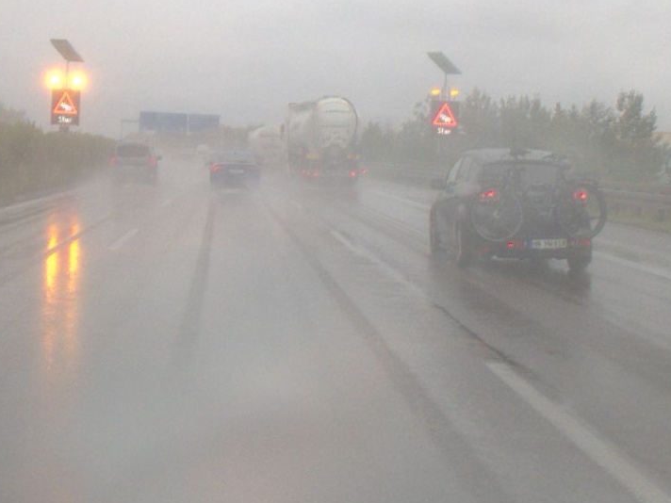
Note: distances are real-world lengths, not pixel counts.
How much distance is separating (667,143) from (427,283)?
1344 cm

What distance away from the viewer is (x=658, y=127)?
31.0m

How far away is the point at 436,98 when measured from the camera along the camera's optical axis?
7645 cm

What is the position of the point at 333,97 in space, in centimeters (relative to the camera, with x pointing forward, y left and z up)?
(6444, 9, 624)

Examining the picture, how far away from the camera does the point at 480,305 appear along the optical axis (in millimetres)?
19067

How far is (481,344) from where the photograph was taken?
19.0 metres

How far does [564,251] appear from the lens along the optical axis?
62.0 ft

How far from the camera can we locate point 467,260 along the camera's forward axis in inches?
761

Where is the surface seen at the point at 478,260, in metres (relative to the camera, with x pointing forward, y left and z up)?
(19.33, -1.80, -0.10)

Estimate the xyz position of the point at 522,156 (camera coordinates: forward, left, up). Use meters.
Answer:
(18.94, -2.31, 1.12)

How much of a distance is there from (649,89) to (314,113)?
3388 cm

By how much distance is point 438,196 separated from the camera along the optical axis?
18928mm

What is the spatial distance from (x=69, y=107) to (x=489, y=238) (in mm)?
58933

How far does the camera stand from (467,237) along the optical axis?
1927cm

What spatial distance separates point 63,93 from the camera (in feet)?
248
